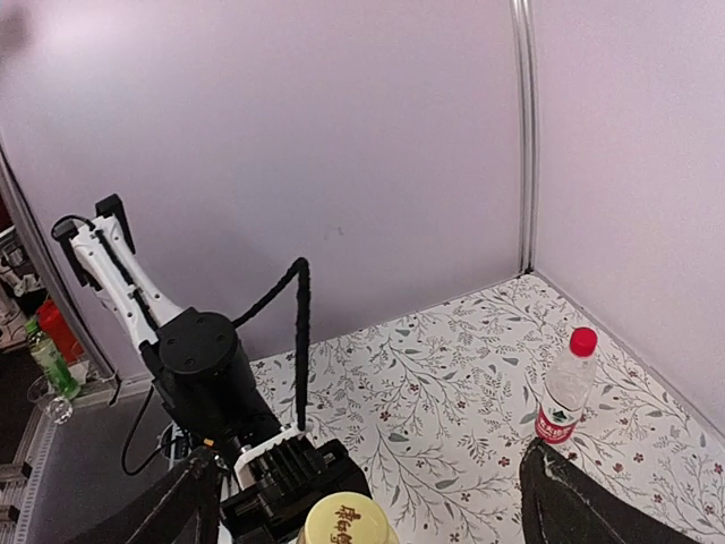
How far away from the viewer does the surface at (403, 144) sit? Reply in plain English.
The camera sees the surface at (403, 144) at a depth of 0.704m.

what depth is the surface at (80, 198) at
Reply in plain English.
The range from the camera to the surface at (80, 198) is 0.567m.

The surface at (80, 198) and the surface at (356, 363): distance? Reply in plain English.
distance from the surface at (80, 198) to the surface at (356, 363) is roughly 0.608m

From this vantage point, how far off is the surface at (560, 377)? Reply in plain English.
The estimated depth of the surface at (560, 377) from the camera is 0.412m.

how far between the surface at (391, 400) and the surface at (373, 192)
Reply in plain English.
The Euclidean distance from the surface at (391, 400) to the surface at (373, 192) measures 0.386m.

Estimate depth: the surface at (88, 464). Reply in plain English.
The depth of the surface at (88, 464) is 0.550m.

